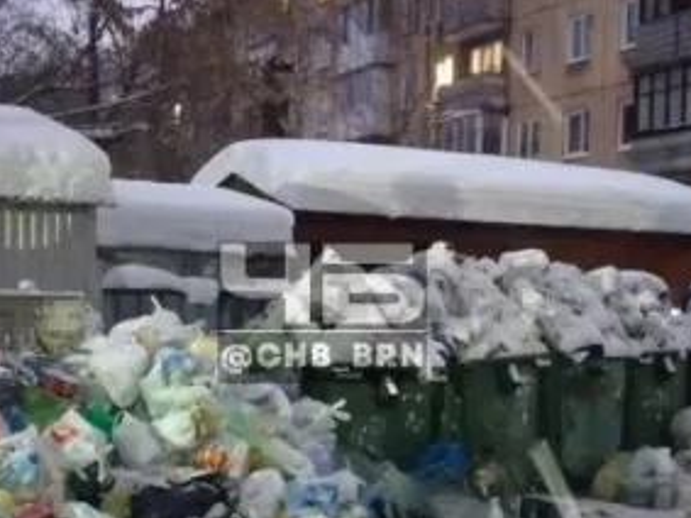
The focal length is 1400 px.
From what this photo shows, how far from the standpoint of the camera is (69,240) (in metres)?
10.9

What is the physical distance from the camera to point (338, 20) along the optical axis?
881 inches

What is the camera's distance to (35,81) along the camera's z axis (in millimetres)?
24405

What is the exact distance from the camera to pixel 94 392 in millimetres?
7636

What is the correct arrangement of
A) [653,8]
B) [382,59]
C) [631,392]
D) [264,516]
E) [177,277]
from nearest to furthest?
1. [264,516]
2. [631,392]
3. [177,277]
4. [653,8]
5. [382,59]

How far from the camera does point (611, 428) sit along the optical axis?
1017 centimetres

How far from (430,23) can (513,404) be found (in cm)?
2510

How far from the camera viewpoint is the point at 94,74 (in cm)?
2332

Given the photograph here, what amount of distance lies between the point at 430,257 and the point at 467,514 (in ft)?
6.32

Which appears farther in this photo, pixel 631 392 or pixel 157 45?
pixel 157 45

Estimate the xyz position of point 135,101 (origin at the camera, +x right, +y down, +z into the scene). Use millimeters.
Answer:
(-3309, -2478, 22067)

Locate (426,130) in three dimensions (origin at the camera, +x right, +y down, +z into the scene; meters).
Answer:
(1.86, -2.96, 32.51)

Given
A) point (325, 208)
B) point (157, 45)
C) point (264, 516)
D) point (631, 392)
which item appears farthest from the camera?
point (157, 45)

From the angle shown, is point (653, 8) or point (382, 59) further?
point (382, 59)

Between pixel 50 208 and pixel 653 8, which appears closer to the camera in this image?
pixel 50 208

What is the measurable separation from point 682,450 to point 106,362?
192 inches

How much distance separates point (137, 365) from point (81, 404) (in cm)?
39

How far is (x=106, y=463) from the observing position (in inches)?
278

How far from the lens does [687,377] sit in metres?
11.0

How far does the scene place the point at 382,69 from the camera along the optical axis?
125ft

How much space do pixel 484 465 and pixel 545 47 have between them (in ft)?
90.6

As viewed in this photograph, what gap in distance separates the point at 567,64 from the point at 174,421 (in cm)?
2839

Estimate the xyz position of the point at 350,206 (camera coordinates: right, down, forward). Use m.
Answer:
(0.06, -0.62, 16.50)
